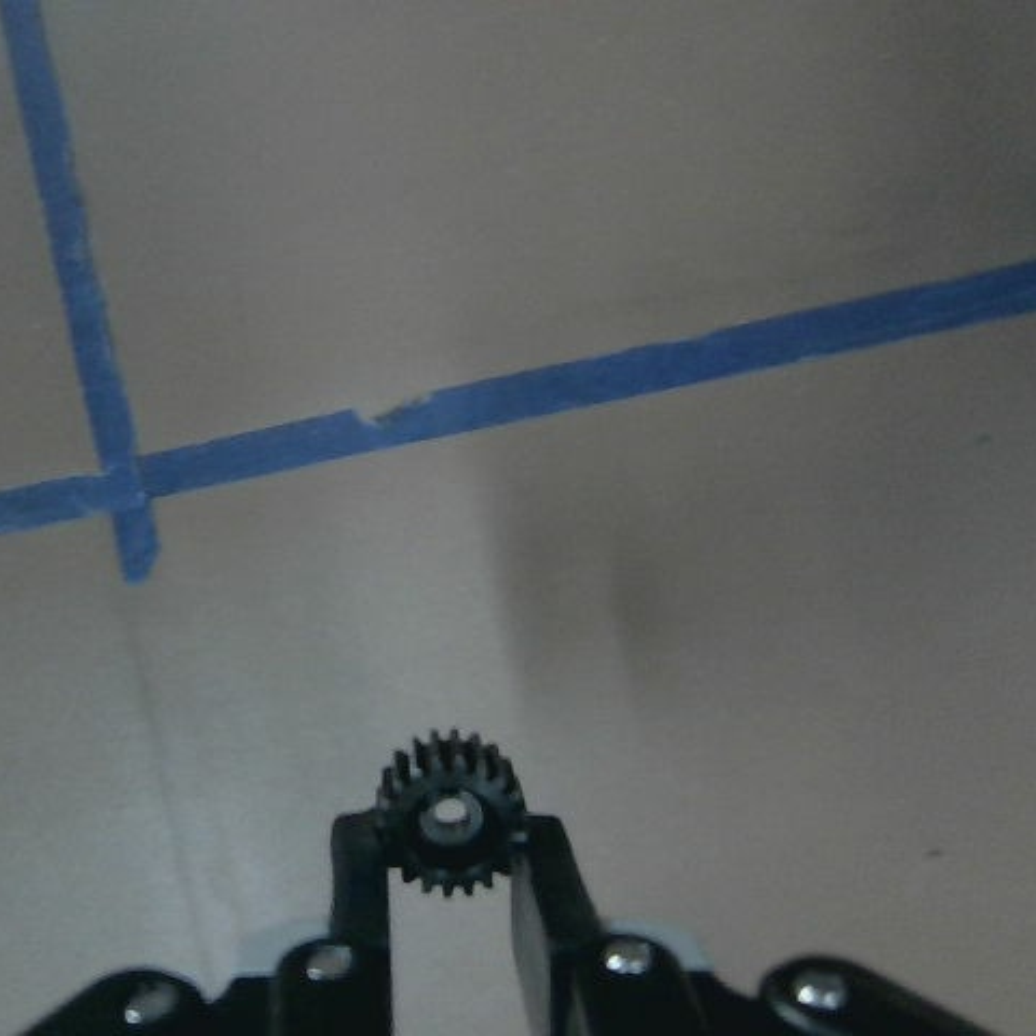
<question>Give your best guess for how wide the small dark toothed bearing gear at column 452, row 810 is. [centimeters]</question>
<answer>2.3 centimeters.</answer>
